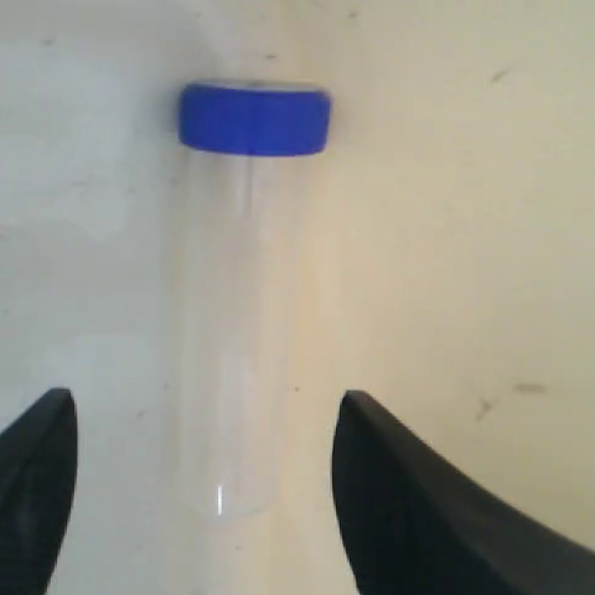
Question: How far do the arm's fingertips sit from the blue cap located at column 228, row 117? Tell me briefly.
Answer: 6.4 cm away.

